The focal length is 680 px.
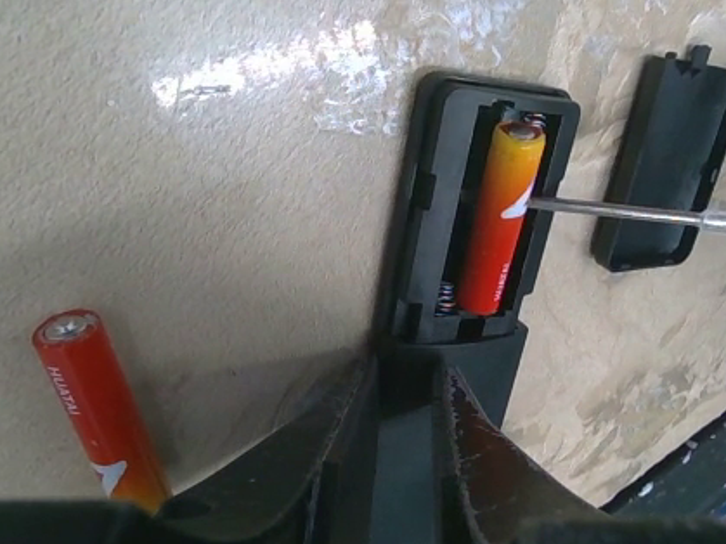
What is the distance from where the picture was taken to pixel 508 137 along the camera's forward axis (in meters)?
0.131

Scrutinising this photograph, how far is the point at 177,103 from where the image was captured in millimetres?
111

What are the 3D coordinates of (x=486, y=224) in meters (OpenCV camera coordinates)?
(0.026, -0.010, 0.140)

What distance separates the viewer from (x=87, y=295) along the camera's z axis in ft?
0.383

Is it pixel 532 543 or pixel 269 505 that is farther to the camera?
pixel 269 505

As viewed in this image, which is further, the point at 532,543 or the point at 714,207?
the point at 714,207

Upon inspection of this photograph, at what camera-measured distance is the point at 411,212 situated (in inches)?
5.42

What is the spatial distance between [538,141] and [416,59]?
29 mm

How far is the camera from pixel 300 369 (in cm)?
14.6

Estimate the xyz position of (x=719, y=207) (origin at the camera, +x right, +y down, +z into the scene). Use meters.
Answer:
(0.113, -0.021, 0.202)

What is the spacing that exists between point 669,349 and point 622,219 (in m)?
0.077

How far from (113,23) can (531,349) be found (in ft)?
0.425

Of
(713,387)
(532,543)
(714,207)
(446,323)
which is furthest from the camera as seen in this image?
(713,387)

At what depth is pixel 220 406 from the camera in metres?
0.140

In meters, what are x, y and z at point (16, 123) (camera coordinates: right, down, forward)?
(-0.049, -0.021, 0.101)

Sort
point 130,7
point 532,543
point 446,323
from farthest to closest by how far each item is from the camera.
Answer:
point 446,323, point 130,7, point 532,543

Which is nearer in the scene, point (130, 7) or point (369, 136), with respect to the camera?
point (130, 7)

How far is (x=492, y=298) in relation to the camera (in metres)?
0.150

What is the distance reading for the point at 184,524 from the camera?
6.8cm

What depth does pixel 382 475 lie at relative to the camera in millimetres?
158

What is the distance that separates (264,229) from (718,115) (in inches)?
5.00

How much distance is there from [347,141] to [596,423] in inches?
5.63

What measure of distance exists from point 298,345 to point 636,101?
0.333ft
